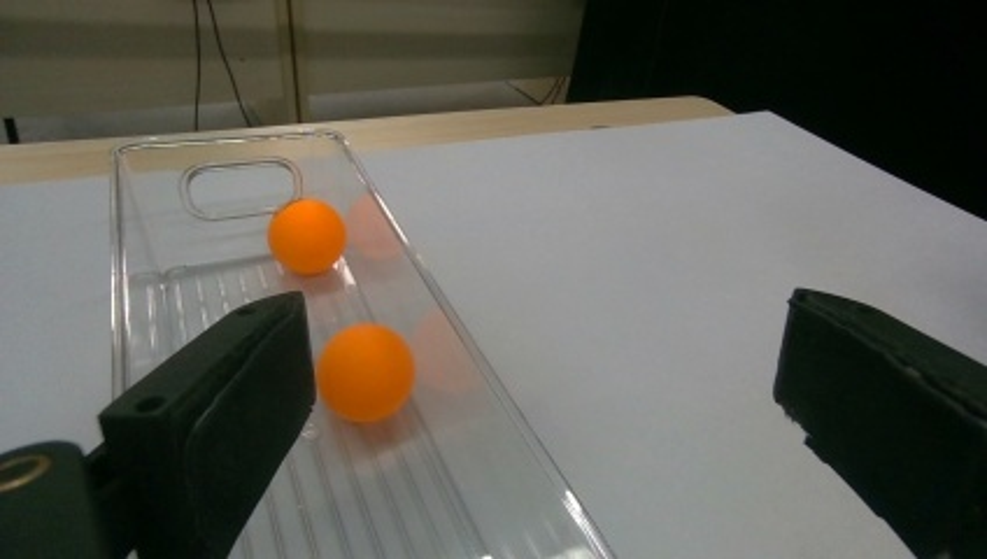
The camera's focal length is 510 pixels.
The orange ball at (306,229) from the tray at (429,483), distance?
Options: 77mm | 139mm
139mm
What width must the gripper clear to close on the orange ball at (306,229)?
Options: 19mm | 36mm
36mm
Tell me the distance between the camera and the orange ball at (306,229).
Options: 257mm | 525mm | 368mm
257mm
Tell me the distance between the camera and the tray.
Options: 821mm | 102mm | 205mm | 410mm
205mm
